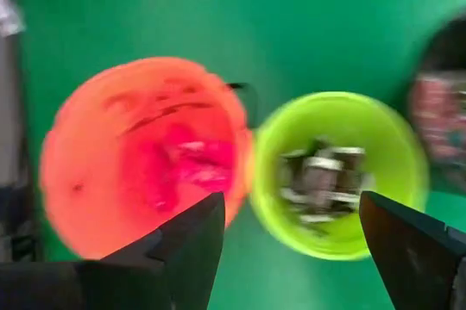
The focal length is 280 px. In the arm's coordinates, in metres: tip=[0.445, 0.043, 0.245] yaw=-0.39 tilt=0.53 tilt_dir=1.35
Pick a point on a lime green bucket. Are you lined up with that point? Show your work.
Lime green bucket: at (339, 173)
Spot straight below the gripper: (297, 202)
Gap right in the image ≈ 0.047 m
Gap up in the image ≈ 0.032 m
Image right, in the arm's axes = (cos(yaw), sin(yaw)) = (cos(-0.39), sin(-0.39)) = (0.925, -0.380)
Image up, in the arm's axes = (-sin(yaw), cos(yaw)) = (0.380, 0.925)
Move = gap right * image right + gap up * image up = 0.047 * (0.925, -0.380) + 0.032 * (0.380, 0.925) = (0.056, 0.012) m
New position = tip + move = (0.445, 0.043) + (0.056, 0.012) = (0.501, 0.055) m
Distance to move = sqrt(0.056^2 + 0.012^2) = 0.057 m
Lined up (within 0.02 m)? 0.057 >= 0.02, so no
